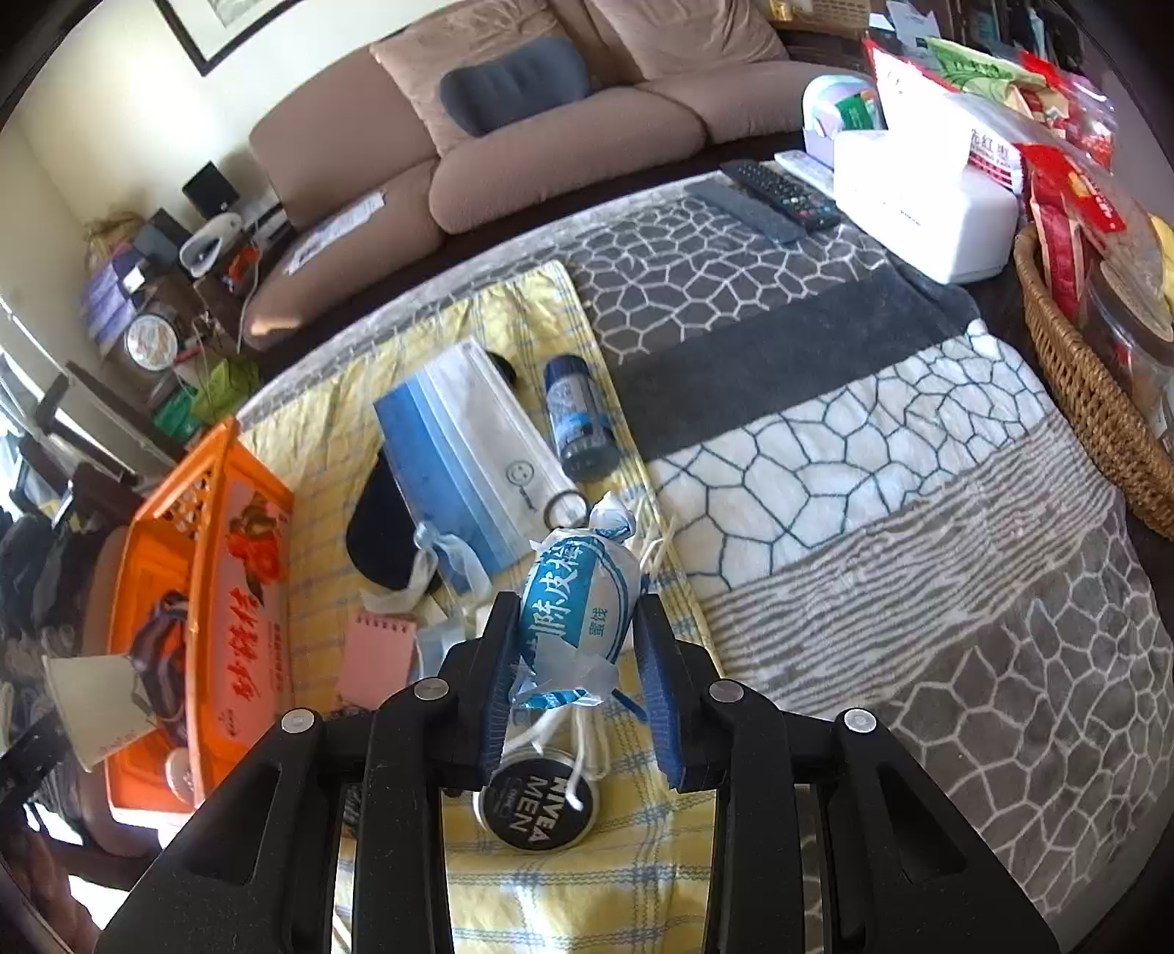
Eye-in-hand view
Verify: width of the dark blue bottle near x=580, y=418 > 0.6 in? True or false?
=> true
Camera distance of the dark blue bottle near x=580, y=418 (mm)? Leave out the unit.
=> 268
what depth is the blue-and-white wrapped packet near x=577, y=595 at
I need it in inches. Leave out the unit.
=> 4.2
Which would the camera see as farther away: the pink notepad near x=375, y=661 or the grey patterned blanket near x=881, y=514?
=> pink notepad
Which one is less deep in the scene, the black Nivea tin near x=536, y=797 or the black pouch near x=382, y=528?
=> black Nivea tin
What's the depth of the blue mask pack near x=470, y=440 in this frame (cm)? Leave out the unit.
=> 29.3
